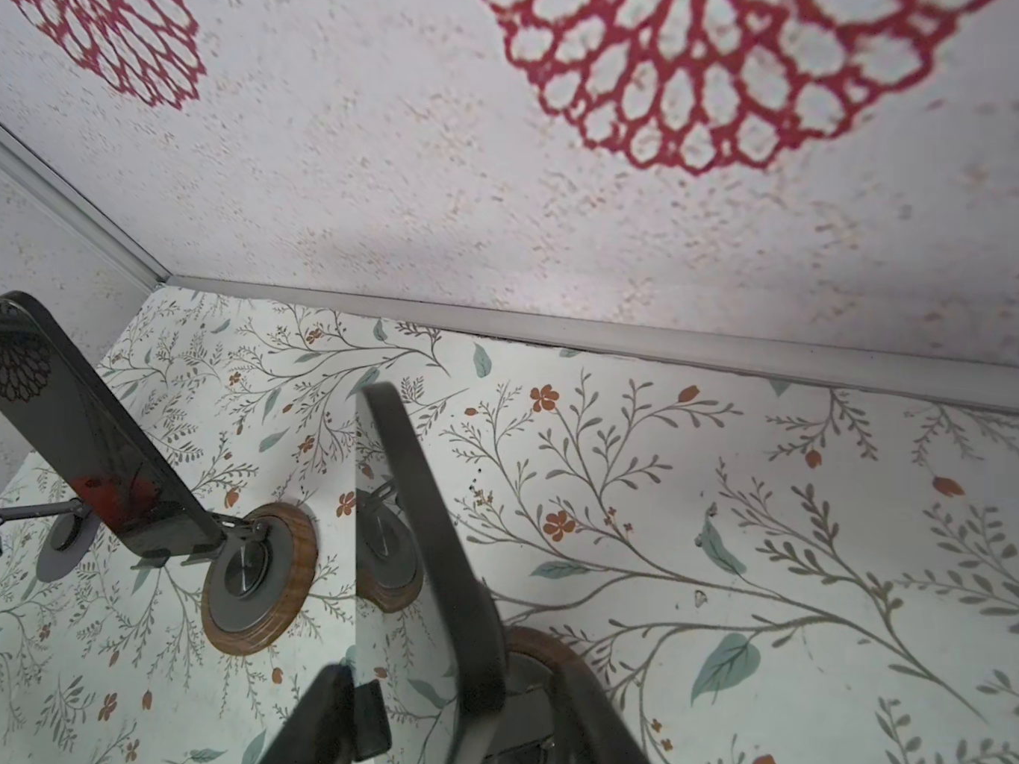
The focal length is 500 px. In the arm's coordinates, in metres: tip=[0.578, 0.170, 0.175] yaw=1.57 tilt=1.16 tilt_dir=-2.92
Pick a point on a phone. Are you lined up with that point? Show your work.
Phone: pixel (7, 343)
Where the gripper would land, going straight down: (615, 752)
Offset right in the picture ~ -0.200 m
Offset up in the picture ~ 0.137 m
Picture right, in the arm's axes = (cos(yaw), sin(yaw)) = (cos(1.57), sin(1.57)) = (0.001, 1.000)
Picture up, in the arm's axes = (-sin(yaw), cos(yaw)) = (-1.000, 0.001)
Move = offset right * picture right + offset up * picture up = -0.200 * (0.001, 1.000) + 0.137 * (-1.000, 0.001) = (-0.137, -0.200) m
Target = tip + move = (0.578, 0.170) + (-0.137, -0.200) = (0.441, -0.030) m
Length of the move = sqrt((-0.137)**2 + (-0.200)**2) = 0.242 m
Lined up (within 0.02 m)? 0.242 >= 0.02, so no
